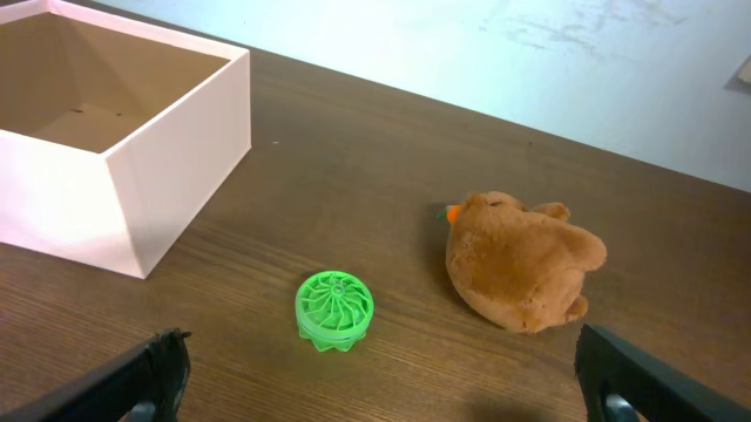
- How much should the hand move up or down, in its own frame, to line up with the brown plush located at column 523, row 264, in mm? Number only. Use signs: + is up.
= -65
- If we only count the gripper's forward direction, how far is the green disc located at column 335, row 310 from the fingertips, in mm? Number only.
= 126
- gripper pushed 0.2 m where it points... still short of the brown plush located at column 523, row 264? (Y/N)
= N.
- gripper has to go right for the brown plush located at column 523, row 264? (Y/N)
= Y.
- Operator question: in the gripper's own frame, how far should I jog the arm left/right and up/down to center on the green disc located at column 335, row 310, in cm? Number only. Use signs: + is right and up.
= [-2.5, -9.1]
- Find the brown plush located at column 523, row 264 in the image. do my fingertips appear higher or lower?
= Lower.
